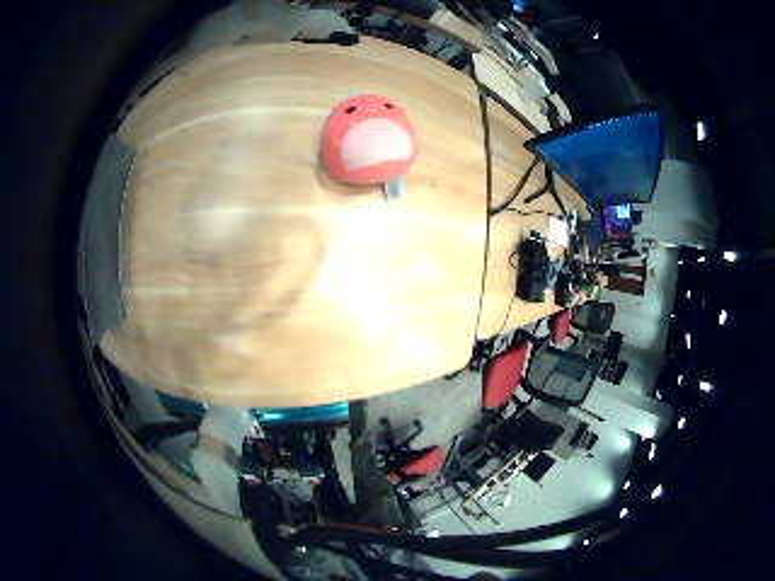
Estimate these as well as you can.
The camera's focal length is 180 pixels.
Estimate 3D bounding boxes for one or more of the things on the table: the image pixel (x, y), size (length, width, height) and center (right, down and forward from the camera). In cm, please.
- red plush toy: [366, 139]; [11.0, 10.6, 9.1]; [-3.3, -18.0, 18.5] cm

